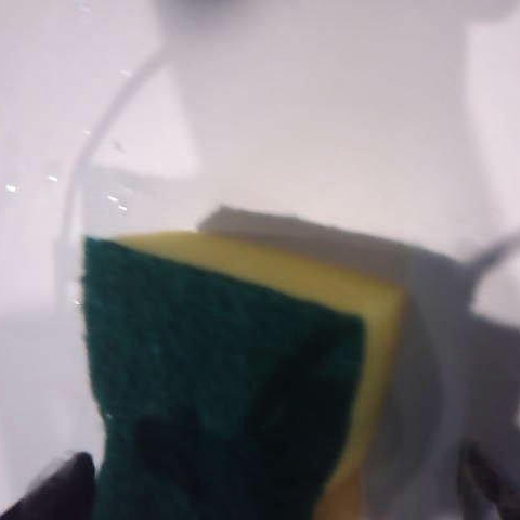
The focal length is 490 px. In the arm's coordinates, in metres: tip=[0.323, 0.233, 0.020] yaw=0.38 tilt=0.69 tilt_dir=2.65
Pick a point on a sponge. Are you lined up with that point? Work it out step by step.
Sponge: at (232, 368)
Going straight down, the gripper lands at: (277, 450)
Offset right in the image ≈ -0.002 m
Offset up in the image ≈ 0.018 m
Image right, in the arm's axes = (cos(yaw), sin(yaw)) = (cos(0.38), sin(0.38)) = (0.929, 0.371)
Image up, in the arm's axes = (-sin(yaw), cos(yaw)) = (-0.371, 0.929)
Move = offset right * image right + offset up * image up = -0.002 * (0.929, 0.371) + 0.018 * (-0.371, 0.929) = (-0.009, 0.016) m
Target = tip + move = (0.323, 0.233) + (-0.009, 0.016) = (0.314, 0.249) m
Length of the move = sqrt((-0.009)^2 + 0.016^2) = 0.018 m
Lined up (within 0.02 m)? 0.018 < 0.02, so yes
